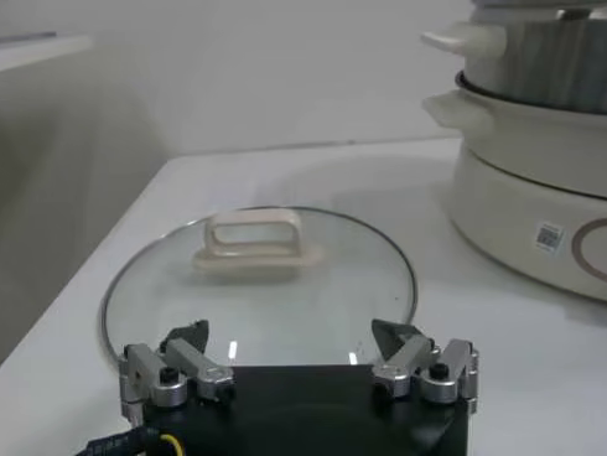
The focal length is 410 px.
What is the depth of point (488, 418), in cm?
24.8
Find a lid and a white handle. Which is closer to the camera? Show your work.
Lid: pixel (286, 274), depth ≈ 38.9 cm
White handle: pixel (471, 40), depth ≈ 31.0 cm
Compare the depths: 31.0 < 38.9
Closer to the camera: white handle
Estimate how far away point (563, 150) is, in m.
0.288
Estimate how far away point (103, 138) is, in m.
0.724
